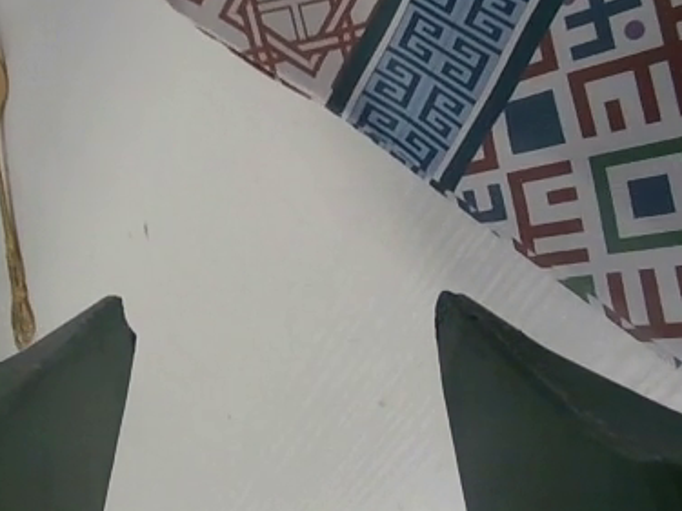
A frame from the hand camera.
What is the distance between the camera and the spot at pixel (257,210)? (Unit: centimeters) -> 26.5 cm.
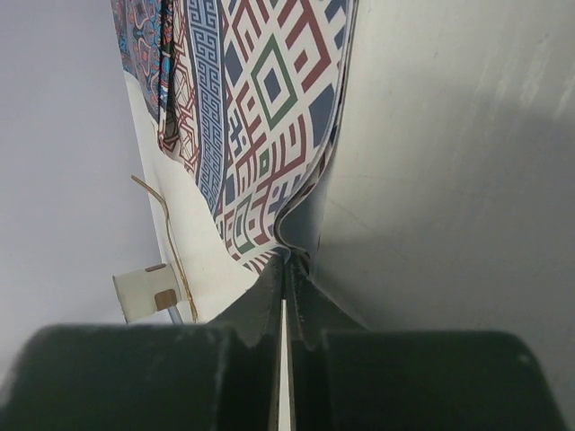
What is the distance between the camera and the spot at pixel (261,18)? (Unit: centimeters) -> 11.5 cm.
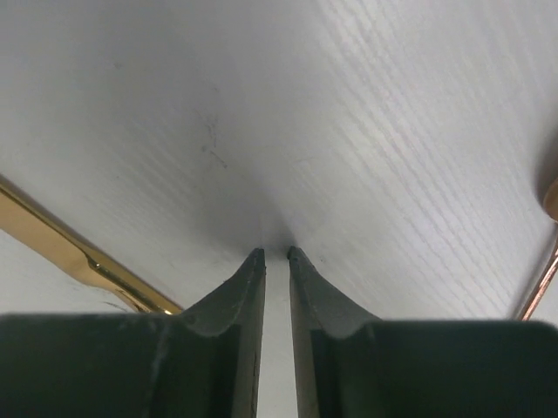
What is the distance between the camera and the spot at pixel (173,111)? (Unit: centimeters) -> 11.3 cm.
